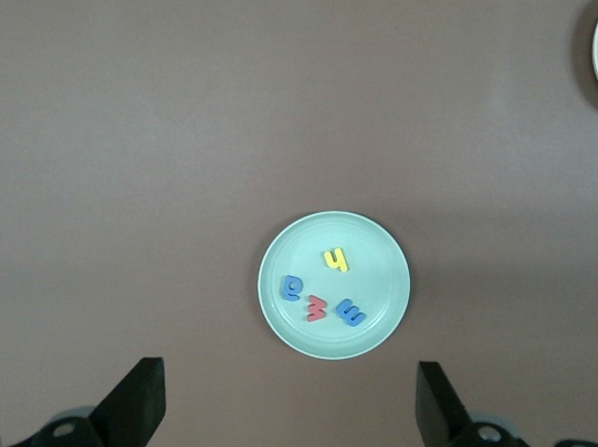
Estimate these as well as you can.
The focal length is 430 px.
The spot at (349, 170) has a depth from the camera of 572 mm.
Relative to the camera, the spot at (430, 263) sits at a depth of 583 mm.
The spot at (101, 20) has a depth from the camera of 558 mm.
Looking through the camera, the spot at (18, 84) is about 568 mm away.
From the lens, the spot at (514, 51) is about 553 mm away.
